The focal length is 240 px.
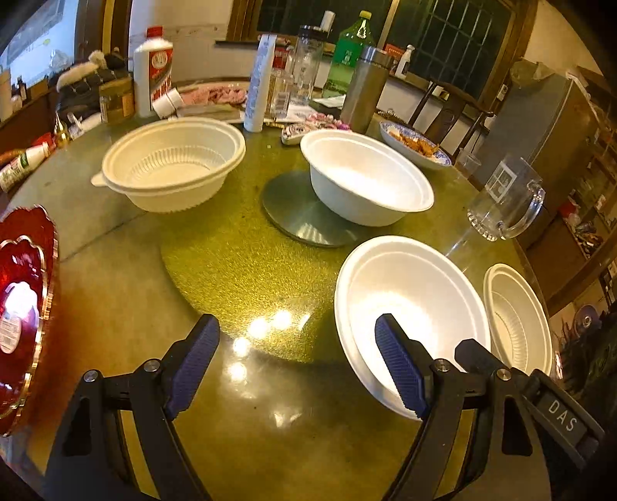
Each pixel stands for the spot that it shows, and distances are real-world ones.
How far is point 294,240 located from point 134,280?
0.16 meters

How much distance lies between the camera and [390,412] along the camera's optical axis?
0.517 ft

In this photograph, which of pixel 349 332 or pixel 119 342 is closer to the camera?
pixel 349 332

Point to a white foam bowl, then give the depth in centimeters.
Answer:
(408, 292), 18.1 centimeters

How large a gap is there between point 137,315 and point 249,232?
0.415ft

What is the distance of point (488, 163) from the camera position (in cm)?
110.9

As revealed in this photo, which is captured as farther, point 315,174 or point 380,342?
point 315,174

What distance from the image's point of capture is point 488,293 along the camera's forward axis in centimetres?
15.7

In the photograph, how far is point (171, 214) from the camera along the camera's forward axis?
0.21 metres

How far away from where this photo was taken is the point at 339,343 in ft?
0.56

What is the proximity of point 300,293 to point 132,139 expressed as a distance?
24.3 cm

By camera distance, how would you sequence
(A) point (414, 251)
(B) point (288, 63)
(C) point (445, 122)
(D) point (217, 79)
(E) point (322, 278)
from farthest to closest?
(C) point (445, 122) → (D) point (217, 79) → (B) point (288, 63) → (E) point (322, 278) → (A) point (414, 251)

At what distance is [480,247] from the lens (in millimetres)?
330

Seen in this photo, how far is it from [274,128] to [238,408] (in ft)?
1.30

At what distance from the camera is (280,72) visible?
332mm

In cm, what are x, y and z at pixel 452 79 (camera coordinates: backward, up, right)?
(-114.1, 130.6, 117.3)

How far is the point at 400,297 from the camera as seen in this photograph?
181 mm

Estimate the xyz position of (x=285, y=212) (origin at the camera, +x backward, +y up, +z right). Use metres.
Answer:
(-0.238, 0.040, -0.011)

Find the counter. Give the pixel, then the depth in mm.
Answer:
(246, 416), 139 mm
